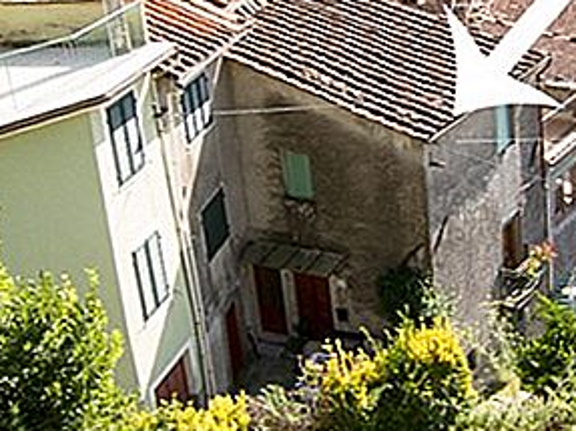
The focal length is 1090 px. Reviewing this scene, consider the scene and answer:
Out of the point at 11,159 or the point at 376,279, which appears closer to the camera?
the point at 11,159

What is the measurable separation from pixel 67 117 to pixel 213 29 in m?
4.88

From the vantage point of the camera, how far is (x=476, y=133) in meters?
18.0

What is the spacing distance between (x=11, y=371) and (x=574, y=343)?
597 centimetres

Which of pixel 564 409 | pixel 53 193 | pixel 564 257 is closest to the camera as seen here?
pixel 564 409

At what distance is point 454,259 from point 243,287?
3871mm

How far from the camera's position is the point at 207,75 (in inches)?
704

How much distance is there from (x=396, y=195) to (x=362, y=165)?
748 mm

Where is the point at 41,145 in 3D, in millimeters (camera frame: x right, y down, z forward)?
(-3156, -913, 14309)

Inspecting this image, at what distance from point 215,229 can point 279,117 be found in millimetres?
2156

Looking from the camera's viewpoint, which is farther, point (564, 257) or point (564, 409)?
point (564, 257)

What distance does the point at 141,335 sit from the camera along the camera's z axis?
15.7 metres

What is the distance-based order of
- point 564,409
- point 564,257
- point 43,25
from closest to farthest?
point 564,409 → point 43,25 → point 564,257

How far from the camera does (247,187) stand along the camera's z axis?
62.5 feet

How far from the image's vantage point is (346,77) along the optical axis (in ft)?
58.9

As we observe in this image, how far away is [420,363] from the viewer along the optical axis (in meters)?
13.6

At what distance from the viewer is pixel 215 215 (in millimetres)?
18321

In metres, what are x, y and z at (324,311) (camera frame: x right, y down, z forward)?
(0.64, 1.67, 19.29)

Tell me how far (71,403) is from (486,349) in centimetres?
938

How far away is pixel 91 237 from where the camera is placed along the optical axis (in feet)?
48.8

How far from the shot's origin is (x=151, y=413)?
13555mm

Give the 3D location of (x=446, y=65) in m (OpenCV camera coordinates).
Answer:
(2.67, -2.54, 18.23)
